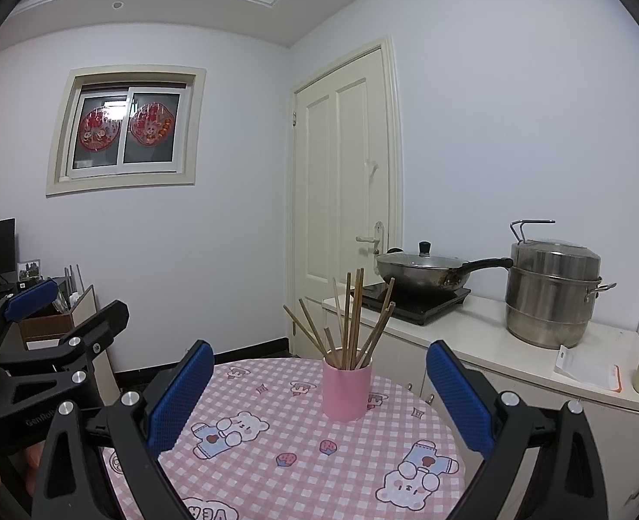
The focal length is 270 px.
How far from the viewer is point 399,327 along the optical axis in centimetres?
64.9

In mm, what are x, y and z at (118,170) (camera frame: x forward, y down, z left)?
(1282, -578, 1270)

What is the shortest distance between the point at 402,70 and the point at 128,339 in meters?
2.185

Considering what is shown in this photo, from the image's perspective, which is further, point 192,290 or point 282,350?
point 282,350

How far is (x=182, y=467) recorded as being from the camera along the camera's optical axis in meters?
0.255

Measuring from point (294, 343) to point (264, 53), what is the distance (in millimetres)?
2322

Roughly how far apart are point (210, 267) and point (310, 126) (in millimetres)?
1151

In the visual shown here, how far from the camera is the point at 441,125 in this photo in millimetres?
937

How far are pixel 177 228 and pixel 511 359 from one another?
5.676 feet

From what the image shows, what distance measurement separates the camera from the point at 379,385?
0.500 meters

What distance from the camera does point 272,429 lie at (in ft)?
1.217

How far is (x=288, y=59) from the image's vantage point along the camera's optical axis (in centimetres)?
175.6

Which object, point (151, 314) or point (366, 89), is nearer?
point (366, 89)

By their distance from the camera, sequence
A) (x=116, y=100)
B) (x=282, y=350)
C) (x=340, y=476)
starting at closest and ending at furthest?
(x=340, y=476)
(x=116, y=100)
(x=282, y=350)

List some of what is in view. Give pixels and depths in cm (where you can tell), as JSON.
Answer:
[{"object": "paper", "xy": [586, 367]}, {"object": "lidded wok", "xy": [424, 269], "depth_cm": 69.3}, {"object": "steel steamer pot", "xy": [552, 296]}, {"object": "closed door", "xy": [342, 209], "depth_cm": 147.6}, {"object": "round table", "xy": [302, 482], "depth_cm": 26.2}, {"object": "white counter", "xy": [493, 330], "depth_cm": 57.6}]

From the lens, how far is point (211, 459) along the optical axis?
0.284m

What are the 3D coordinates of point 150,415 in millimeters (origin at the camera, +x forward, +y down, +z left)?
(61, 48, 53)

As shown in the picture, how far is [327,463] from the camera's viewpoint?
0.299 meters
